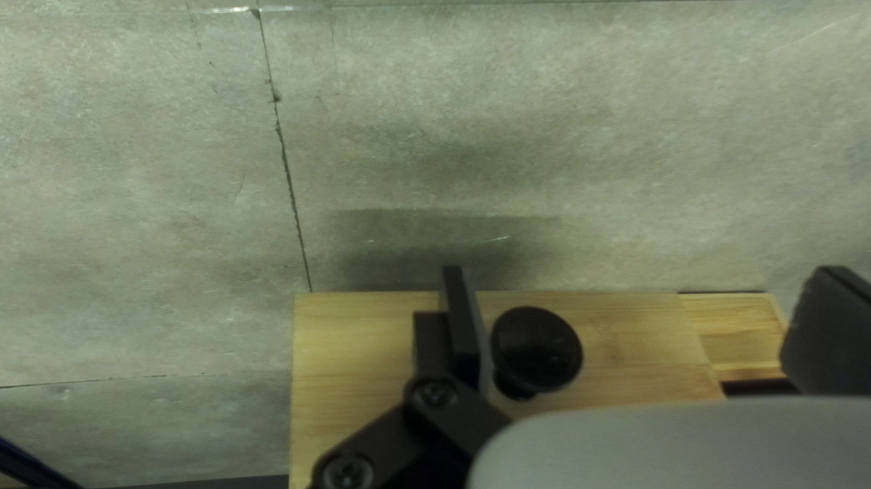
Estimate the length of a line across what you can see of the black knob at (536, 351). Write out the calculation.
Physical size ≈ 2.9 cm
Edge pixels: (532, 306), (541, 393)
Size in the image = sqrt((541 - 532)^2 + (393 - 306)^2) = 87 px
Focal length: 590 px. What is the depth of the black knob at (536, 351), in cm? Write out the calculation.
Distance from the camera = focal length * physical size / size in the image = 590 * 2.9 / 87 = 19.7 cm
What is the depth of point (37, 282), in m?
0.340
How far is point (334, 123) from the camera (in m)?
0.256
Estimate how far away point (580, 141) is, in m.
0.278
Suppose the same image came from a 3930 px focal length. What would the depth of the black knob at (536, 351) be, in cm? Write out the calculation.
Distance from the camera = focal length * physical size / size in the image = 3930 * 2.9 / 87 = 131.0 cm
